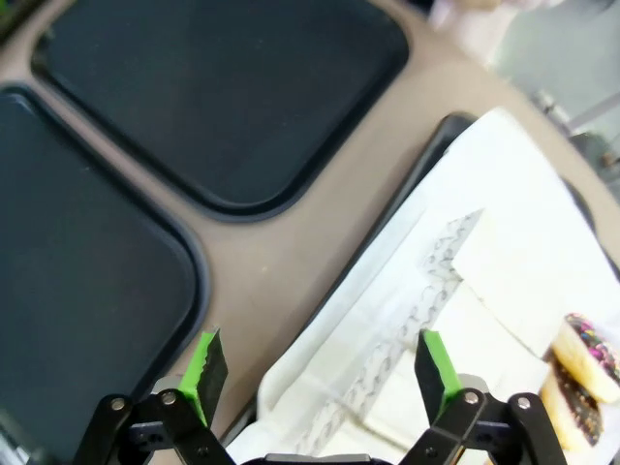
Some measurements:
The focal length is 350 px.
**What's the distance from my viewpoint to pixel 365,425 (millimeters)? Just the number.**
195

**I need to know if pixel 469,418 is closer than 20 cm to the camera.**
Yes

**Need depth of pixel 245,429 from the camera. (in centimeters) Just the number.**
22

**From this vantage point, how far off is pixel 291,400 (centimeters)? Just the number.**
20

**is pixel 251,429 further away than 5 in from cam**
Yes

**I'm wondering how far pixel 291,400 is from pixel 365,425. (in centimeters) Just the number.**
5

